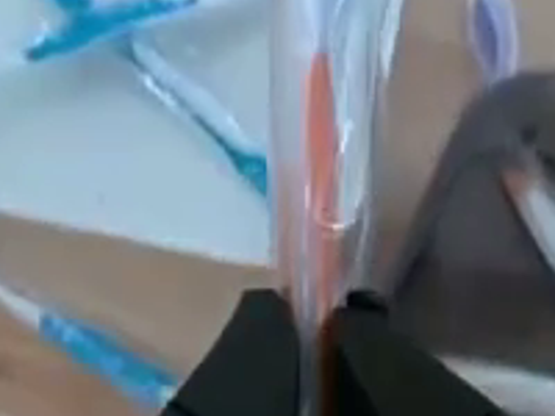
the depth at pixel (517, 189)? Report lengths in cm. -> Looks like 30.5 cm.
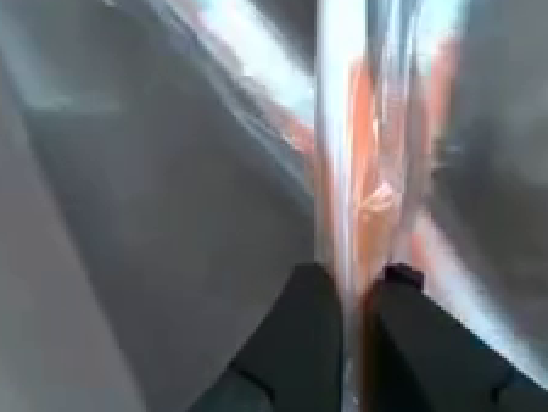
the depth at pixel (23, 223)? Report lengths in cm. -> Looks like 16.2 cm.
